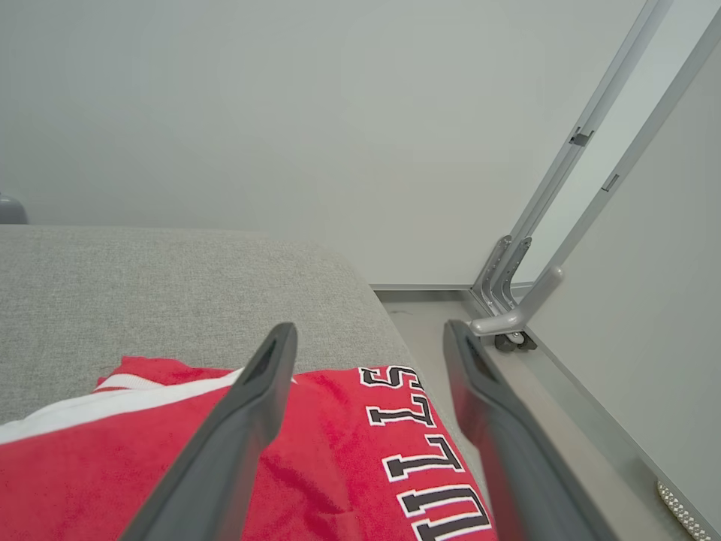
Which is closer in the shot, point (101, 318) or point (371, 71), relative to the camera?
point (101, 318)

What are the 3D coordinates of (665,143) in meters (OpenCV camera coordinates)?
(0.426, -0.177, 0.516)

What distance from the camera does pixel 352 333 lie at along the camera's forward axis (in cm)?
29.2

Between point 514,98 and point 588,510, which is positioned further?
point 514,98

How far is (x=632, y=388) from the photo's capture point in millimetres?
577

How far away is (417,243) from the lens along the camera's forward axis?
814 millimetres

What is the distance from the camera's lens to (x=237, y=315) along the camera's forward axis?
0.895ft

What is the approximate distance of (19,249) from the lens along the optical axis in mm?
269

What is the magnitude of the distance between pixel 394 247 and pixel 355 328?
0.520 m

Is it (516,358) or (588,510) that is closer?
(588,510)

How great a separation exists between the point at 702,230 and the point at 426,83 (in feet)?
1.452

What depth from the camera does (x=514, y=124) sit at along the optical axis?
69.4cm

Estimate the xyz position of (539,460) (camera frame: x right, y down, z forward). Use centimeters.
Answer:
(3.2, 3.4, 6.2)

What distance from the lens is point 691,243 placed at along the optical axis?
49.0 cm

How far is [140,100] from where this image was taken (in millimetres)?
519

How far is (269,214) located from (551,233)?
637 millimetres

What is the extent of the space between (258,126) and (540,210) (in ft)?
1.968
